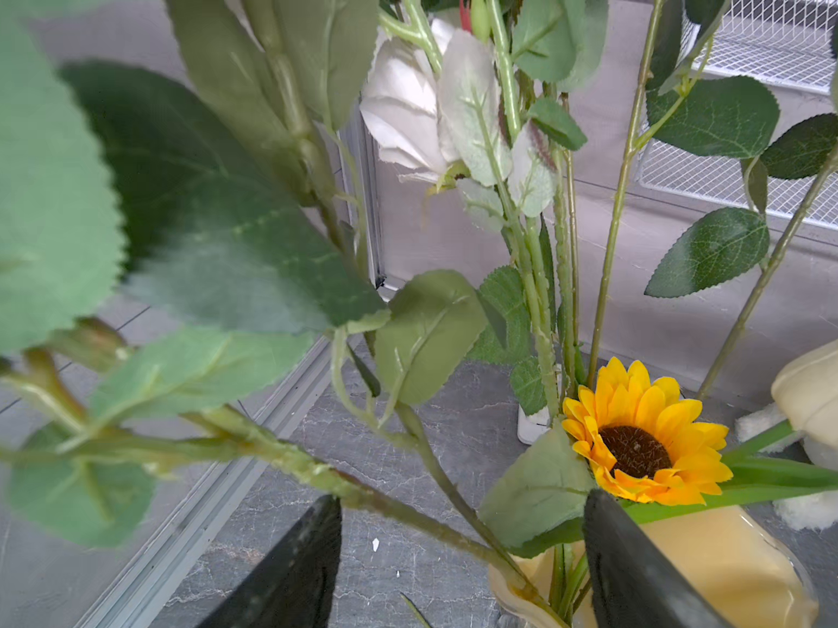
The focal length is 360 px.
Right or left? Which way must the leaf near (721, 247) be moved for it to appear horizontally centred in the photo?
left
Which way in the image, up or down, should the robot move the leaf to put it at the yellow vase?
down
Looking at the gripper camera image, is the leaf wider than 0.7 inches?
Yes
